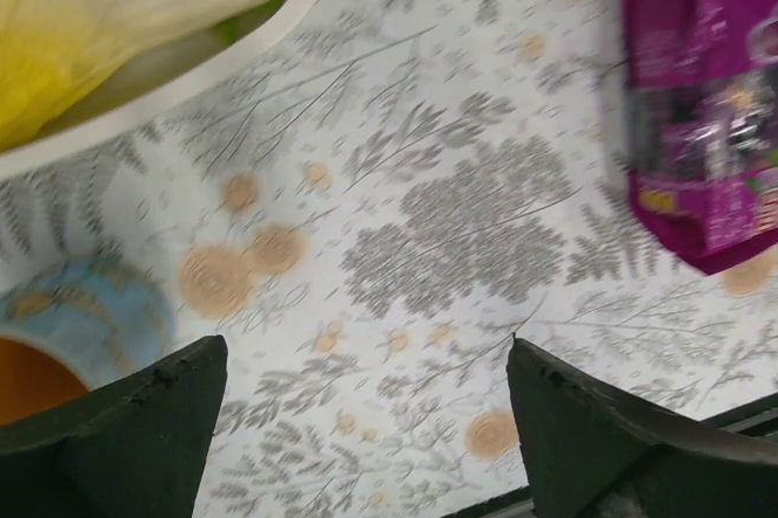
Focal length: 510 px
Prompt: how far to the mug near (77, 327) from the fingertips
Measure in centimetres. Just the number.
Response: 13.0

